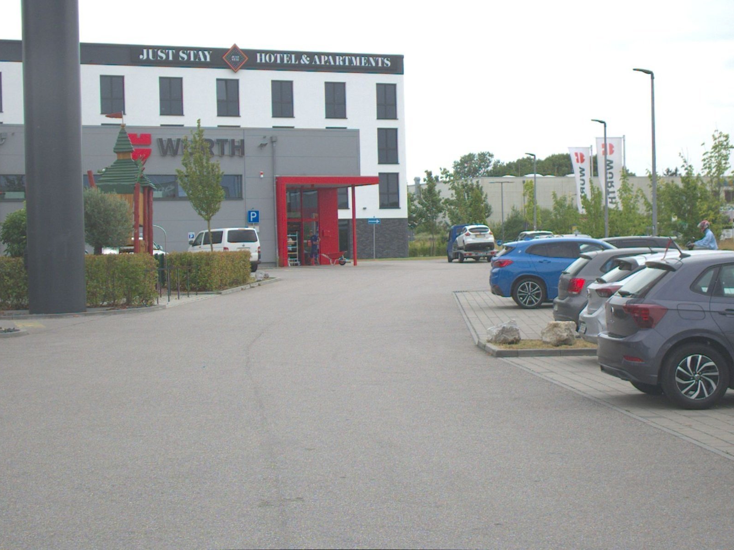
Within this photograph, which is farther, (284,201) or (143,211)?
(284,201)

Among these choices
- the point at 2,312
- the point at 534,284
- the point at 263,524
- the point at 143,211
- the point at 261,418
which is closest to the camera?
the point at 263,524

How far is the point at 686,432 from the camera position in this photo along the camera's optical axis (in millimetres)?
13125

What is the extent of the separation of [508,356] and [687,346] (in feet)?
23.8

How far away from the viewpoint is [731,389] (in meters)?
14.6

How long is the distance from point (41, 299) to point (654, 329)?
22206 millimetres

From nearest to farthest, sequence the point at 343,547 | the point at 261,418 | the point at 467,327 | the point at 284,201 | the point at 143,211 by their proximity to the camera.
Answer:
the point at 343,547 < the point at 261,418 < the point at 467,327 < the point at 143,211 < the point at 284,201

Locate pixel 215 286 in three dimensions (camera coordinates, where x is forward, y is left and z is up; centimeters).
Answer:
(4410, 425, -33)

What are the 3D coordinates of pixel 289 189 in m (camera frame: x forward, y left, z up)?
(76.04, 3.77, 4.14)

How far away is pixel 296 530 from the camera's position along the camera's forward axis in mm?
8621

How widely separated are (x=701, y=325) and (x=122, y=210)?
2903cm

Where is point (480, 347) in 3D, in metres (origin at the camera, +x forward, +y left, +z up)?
(23.86, -1.72, -1.09)

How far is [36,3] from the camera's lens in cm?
3306

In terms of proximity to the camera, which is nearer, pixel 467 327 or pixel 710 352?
pixel 710 352

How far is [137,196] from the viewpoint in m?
48.4

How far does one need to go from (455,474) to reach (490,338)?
1492 cm

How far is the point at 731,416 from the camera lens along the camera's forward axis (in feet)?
47.2

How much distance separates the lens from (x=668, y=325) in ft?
47.9

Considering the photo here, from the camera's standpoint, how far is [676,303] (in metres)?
14.7

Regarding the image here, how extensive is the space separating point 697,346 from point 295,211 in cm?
6162

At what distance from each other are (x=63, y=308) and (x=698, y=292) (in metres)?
20.7

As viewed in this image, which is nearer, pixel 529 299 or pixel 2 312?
pixel 2 312

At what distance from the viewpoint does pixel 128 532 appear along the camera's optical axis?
8497 mm
